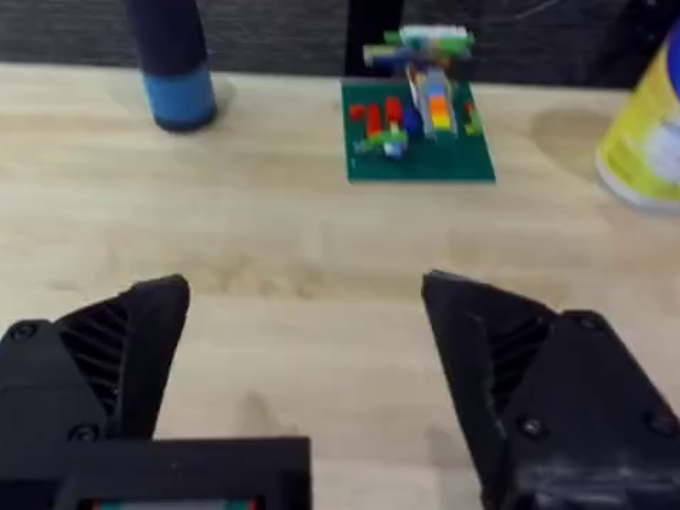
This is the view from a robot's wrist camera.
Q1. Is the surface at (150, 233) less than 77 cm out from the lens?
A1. yes

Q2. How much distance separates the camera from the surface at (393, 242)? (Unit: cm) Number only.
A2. 51.5

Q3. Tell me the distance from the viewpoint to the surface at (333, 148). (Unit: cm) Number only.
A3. 58.2

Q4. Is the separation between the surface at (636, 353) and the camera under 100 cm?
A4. yes

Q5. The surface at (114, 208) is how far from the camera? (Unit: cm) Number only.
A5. 51.5

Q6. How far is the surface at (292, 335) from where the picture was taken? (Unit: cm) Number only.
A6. 45.4

